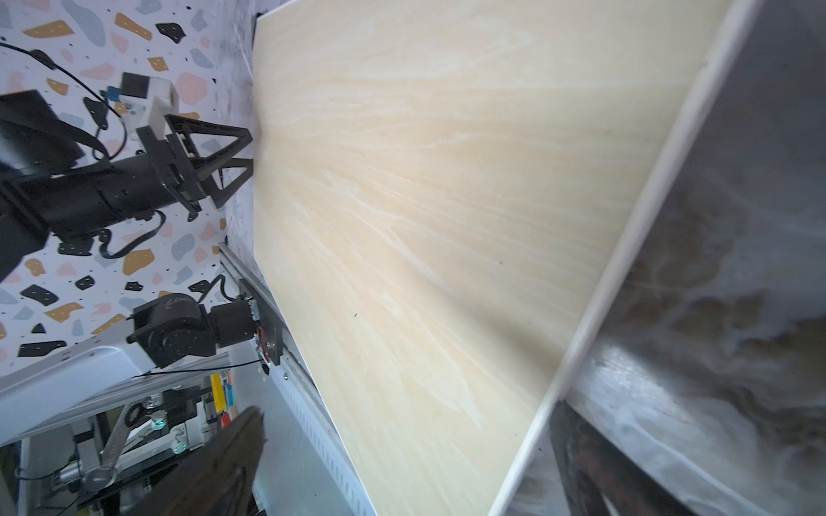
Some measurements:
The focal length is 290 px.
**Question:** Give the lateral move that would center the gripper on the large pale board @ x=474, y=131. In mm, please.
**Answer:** 28 mm right

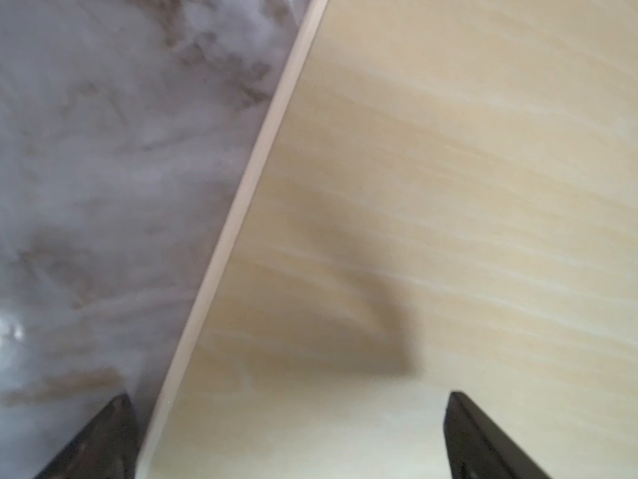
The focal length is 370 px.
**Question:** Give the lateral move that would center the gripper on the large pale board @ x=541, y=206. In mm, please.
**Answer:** 73 mm right

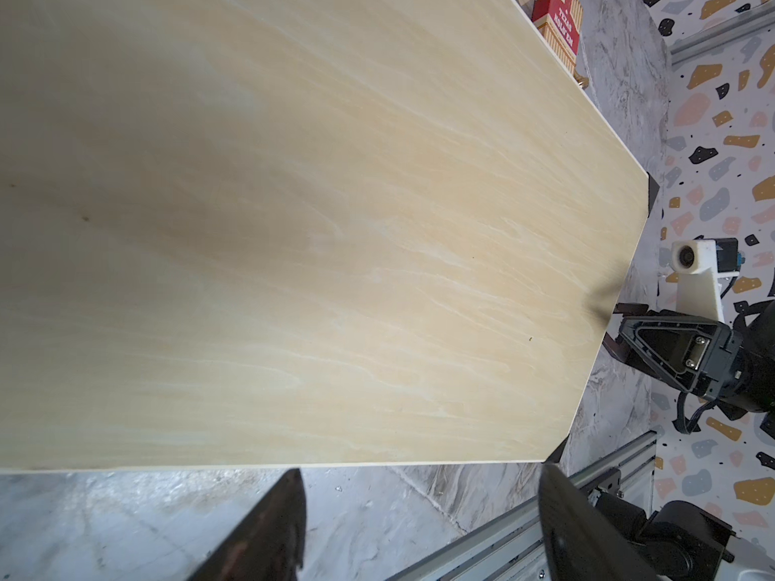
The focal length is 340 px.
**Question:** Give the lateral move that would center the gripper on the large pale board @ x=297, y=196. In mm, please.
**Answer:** 52 mm left

